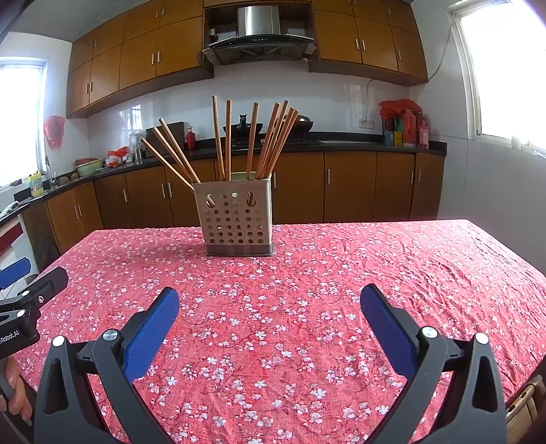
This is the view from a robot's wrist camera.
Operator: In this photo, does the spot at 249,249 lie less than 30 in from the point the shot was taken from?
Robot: yes
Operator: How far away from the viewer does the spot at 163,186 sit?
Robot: roughly 143.8 cm
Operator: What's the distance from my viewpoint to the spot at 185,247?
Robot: roughly 43.6 cm
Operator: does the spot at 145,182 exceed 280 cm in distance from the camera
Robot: no
